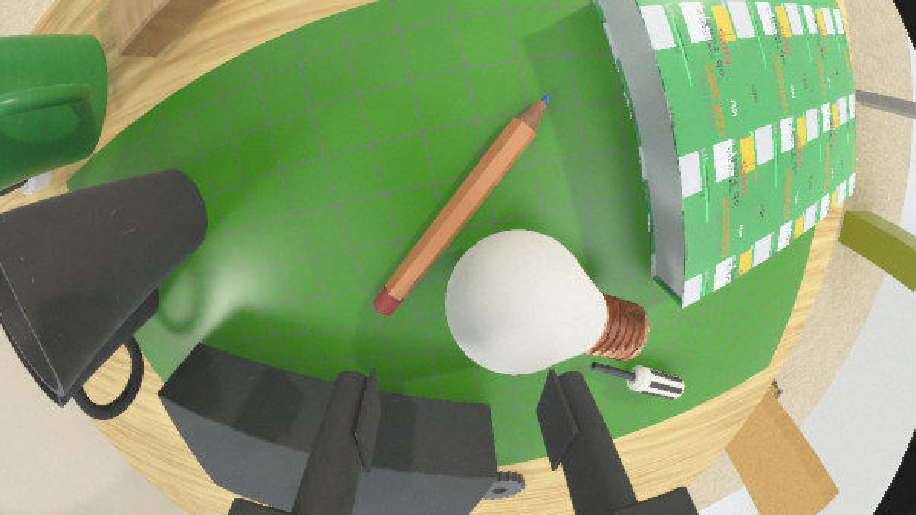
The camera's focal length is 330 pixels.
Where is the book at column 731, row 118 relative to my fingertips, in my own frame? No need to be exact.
10 cm right, 9 cm up, 2 cm forward.

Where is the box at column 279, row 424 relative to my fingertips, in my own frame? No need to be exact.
9 cm left, 6 cm down, 2 cm forward.

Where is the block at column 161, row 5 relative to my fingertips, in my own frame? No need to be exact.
12 cm left, 14 cm up, 3 cm forward.

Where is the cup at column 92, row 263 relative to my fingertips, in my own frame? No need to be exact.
11 cm left, 5 cm up, 2 cm back.

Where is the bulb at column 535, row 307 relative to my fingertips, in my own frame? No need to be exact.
2 cm right, 3 cm up, 1 cm forward.

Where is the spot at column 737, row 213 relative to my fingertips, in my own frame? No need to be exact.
12 cm right, 6 cm up, 2 cm forward.

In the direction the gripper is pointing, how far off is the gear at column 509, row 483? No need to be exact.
~5 cm.

